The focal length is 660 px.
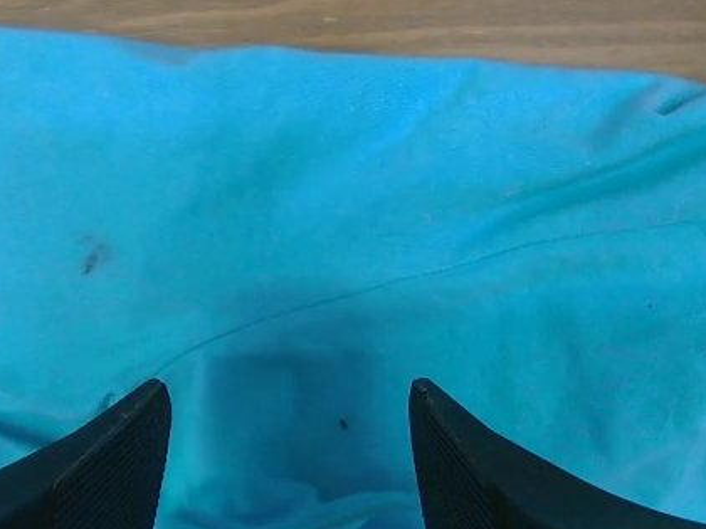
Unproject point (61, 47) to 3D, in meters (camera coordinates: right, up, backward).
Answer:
(-0.076, 0.056, -0.170)

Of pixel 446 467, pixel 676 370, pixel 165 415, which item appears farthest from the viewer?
pixel 676 370

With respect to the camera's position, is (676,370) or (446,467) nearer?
(446,467)

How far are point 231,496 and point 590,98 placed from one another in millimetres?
145

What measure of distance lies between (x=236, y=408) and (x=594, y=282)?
0.336ft

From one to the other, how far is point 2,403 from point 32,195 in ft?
0.20

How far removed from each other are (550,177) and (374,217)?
0.04 metres

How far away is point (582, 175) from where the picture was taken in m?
0.17

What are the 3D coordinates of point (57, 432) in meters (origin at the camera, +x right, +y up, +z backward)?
(-0.086, -0.049, -0.183)

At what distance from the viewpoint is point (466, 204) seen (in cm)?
17.5

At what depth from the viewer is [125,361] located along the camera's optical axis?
0.591 feet

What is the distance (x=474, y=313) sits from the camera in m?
0.18

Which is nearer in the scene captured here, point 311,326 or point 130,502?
point 130,502

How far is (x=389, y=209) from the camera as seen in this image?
0.573ft

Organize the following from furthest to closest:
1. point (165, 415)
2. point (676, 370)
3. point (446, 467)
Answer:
point (676, 370), point (165, 415), point (446, 467)

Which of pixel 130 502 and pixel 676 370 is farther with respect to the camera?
pixel 676 370

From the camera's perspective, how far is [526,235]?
174 millimetres

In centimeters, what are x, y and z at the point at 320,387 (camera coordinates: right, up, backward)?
(-0.9, -3.4, -18.2)

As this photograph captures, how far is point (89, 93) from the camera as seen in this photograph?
0.17 m

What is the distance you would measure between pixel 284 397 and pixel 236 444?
0.02 meters

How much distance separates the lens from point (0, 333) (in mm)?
180

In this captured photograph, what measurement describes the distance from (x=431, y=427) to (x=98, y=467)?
0.194ft

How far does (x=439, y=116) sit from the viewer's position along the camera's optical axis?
17.5cm
